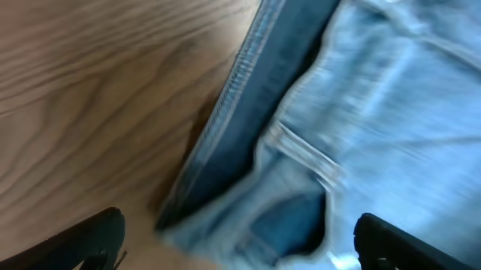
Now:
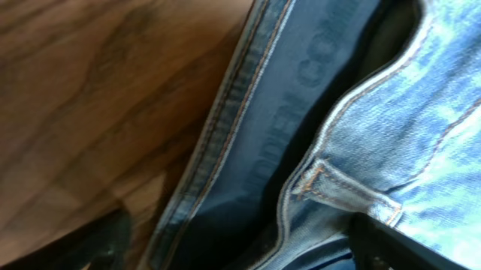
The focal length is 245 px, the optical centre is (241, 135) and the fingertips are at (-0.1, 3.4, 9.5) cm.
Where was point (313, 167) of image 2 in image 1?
[278, 128]
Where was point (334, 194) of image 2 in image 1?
[292, 148]
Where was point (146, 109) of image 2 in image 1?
[185, 91]
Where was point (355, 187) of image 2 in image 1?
[304, 145]
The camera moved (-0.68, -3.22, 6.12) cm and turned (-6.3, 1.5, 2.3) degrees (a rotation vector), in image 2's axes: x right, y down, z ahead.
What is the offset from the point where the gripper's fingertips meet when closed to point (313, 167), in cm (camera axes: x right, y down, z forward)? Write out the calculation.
In image 1: (278, 128)
Lens distortion: small
Without the rotation = (278, 128) rotated by (6.3, -1.5, -2.3) degrees = (271, 100)
Disparity in y = 100 − 167 = -67 px
Pixels from centre = 100 − 135 = -35 px
Depth = (focal length × move down − pixels from centre × move ahead) / disparity = (245 × (-3.22) − (-35) × 6.12) / (-67) = (-788.9 − (-214.2)) / (-67) = -574.7 / (-67) = 8.6 cm
Right of the camera = (x − centre x) × depth / focal length = (313 − 241) × 8.6 / 245 = 2.5 cm
Down from the camera = (y − centre y) × depth / focal length = (167 − 135) × 8.6 / 245 = 1.1 cm
From the fingertips = (right, down, depth) − fingertips = (2.5, 1.1, 8.6) − (-0.1, 3.4, 9.5) = (2.6, -2.3, -0.9) cm
Would the fingertips close on that exact spot? no
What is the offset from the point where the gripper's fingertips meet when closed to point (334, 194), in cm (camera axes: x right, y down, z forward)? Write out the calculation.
In image 1: (292, 148)
Lens distortion: small
Without the rotation = (292, 148) rotated by (6.3, -1.5, -2.3) degrees = (285, 119)
Disparity in y = 119 − 194 = -75 px
Pixels from centre = 119 − 135 = -16 px
Depth = (focal length × move down − pixels from centre × move ahead) / disparity = (245 × (-3.22) − (-16) × 6.12) / (-75) = (-788.9 − (-97.92)) / (-75) = -690.98 / (-75) = 9.2 cm
Right of the camera = (x − centre x) × depth / focal length = (334 − 241) × 9.2 / 245 = 3.5 cm
Down from the camera = (y − centre y) × depth / focal length = (194 − 135) × 9.2 / 245 = 2.2 cm
From the fingertips = (right, down, depth) − fingertips = (3.5, 2.2, 9.2) − (-0.1, 3.4, 9.5) = (3.6, -1.2, -0.3) cm
Would the fingertips close on that exact spot? maybe
